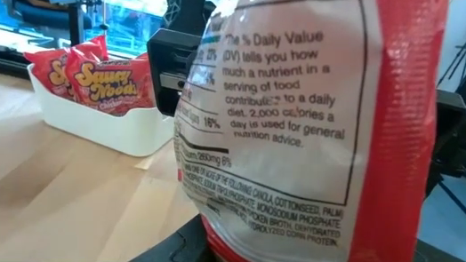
### To point the jaws dead-on at the red-orange packet seen at (49, 59), how much should they move horizontally and vertically in the tool frame? (in centimetres)
left: 27.2 and up: 4.7

### Range to the red-orange packet seen at (49, 59)? (in centimetres)
36.6

### Align with the white tray seen at (136, 132): left or right?
left

### Along the approach vector, what's the offset from the TCP to the white tray seen at (136, 132)? (in centimetres)
28.5

